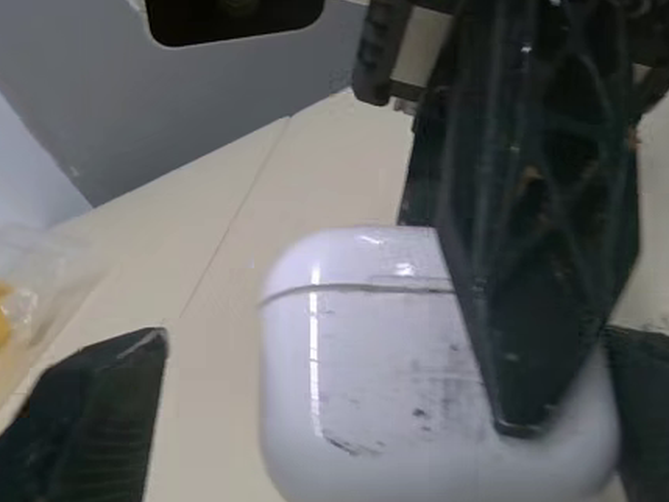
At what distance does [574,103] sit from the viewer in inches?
3.33

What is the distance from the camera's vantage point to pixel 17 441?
0.208 feet

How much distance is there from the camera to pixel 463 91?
0.09 m

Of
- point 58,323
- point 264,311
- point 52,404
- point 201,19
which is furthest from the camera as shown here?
point 58,323

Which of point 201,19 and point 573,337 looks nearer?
point 573,337

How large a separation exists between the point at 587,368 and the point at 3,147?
84.0cm

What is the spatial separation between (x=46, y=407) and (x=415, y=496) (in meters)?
0.04

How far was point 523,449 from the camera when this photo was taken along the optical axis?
75 millimetres

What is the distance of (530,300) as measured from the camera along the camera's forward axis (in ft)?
0.25

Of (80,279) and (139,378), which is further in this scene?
(80,279)

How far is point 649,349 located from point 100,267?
0.53 meters

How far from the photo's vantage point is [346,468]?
7.6cm

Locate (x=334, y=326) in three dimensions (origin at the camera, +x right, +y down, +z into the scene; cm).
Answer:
(0.0, 1.1, 8.5)

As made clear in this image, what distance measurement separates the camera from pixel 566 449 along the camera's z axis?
0.249 feet

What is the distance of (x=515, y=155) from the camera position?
0.08 m

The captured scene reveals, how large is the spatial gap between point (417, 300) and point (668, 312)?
0.501 feet

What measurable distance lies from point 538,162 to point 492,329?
0.88 inches

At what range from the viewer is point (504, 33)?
8.9 cm

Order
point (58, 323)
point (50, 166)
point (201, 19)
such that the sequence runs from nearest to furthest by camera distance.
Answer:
point (201, 19) → point (58, 323) → point (50, 166)

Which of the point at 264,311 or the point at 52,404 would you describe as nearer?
the point at 52,404

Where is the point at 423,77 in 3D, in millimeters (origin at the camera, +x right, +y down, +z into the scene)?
(18, -34, 125)

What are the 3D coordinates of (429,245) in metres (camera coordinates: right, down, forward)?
(0.014, -0.001, 0.091)
